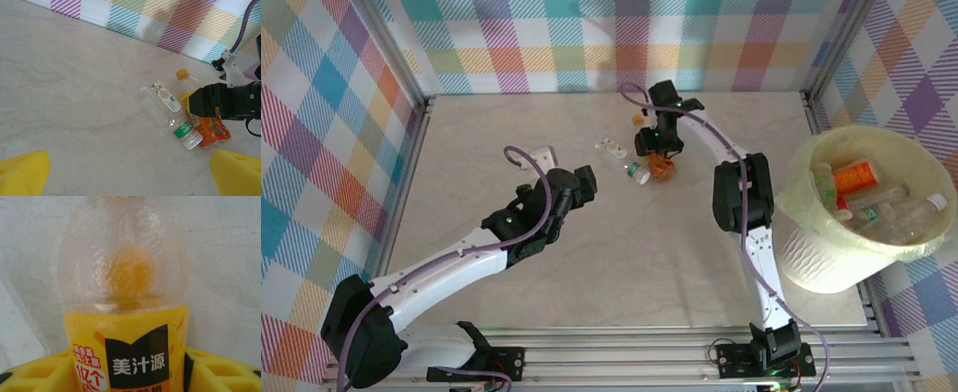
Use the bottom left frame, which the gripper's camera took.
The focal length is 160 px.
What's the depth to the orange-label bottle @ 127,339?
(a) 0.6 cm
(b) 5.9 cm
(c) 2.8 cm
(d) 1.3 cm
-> b
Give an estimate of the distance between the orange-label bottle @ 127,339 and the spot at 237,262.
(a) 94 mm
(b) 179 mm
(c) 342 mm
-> a
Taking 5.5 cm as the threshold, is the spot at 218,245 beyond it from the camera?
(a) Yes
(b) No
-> a
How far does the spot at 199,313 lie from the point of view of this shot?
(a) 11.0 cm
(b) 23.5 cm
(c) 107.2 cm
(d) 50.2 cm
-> a
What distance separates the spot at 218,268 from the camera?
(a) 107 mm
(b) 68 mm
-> a
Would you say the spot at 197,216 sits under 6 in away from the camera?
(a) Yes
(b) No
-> a
